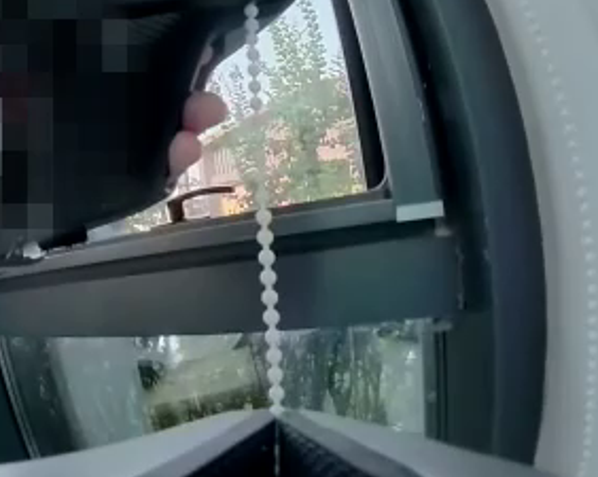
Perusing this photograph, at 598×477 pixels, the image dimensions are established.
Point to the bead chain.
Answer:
[259,204]

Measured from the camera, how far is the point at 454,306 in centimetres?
22.8

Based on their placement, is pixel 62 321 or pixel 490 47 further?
pixel 62 321

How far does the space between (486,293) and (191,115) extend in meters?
0.189

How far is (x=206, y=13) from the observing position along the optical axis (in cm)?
10.6

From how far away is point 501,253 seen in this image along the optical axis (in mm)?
170

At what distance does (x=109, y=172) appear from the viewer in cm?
11.8

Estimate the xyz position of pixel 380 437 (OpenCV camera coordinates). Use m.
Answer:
(0.019, 0.045, 0.064)

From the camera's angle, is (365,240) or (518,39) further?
(365,240)

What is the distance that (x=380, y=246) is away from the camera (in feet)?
0.778

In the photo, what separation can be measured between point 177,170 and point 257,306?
15.5cm

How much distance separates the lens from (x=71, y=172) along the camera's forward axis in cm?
11.1

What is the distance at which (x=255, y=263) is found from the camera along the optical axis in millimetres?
254

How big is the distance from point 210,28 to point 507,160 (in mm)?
170

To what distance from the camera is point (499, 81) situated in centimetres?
16.6

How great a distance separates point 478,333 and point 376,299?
0.078 meters

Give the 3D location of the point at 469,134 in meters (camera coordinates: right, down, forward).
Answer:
(0.103, -0.063, 0.177)
